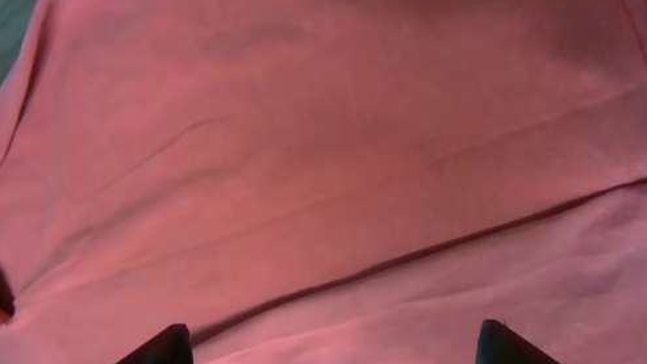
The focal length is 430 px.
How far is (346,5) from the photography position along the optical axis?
194mm

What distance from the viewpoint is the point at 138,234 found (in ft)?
0.920

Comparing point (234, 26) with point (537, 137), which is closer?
point (537, 137)

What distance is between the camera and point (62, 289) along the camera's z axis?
1.073 ft

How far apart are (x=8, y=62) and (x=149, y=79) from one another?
0.394ft

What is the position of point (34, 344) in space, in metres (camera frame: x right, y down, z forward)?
(-0.249, 0.141, 0.364)

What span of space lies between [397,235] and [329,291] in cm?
5.2

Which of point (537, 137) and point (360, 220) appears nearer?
point (537, 137)

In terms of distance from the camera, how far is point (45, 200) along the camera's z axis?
1.012 ft

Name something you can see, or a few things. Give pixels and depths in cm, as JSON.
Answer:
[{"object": "smooth cloth", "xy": [349, 163], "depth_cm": 21.2}]

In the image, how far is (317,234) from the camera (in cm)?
22.9

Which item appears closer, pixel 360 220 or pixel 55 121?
pixel 360 220

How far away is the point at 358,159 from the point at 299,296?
0.293ft

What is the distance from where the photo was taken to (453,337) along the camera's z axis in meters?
0.213

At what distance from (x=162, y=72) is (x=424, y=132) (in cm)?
14.9

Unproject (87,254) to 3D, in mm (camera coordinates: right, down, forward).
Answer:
(-169, 52, 305)

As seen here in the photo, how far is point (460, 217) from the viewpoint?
0.647 feet

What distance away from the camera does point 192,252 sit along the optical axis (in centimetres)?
26.7
